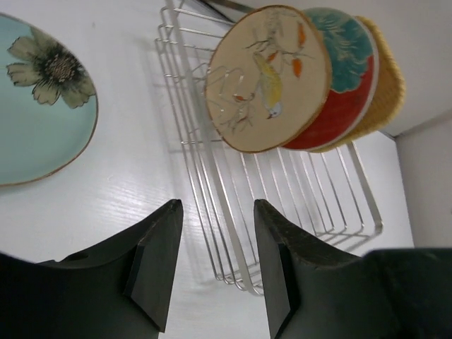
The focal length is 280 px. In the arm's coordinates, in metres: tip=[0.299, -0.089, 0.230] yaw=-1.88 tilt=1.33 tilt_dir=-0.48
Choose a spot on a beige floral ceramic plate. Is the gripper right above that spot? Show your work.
Beige floral ceramic plate: at (269, 80)
Going straight down, the gripper lands at: (116, 248)
Offset right in the picture ≈ 0.141 m
Offset up in the picture ≈ 0.218 m
Picture right, in the arm's axes = (cos(yaw), sin(yaw)) = (cos(-1.88), sin(-1.88)) = (-0.304, -0.953)
Picture up, in the arm's axes = (-sin(yaw), cos(yaw)) = (0.953, -0.304)
Move = offset right * picture right + offset up * picture up = 0.141 * (-0.304, -0.953) + 0.218 * (0.953, -0.304) = (0.165, -0.201) m
New position = tip + move = (0.299, -0.089) + (0.165, -0.201) = (0.464, -0.290) m
Distance to move = sqrt(0.165^2 + (-0.201)^2) = 0.260 m
Lined up (within 0.02 m)? 0.260 >= 0.02, so no
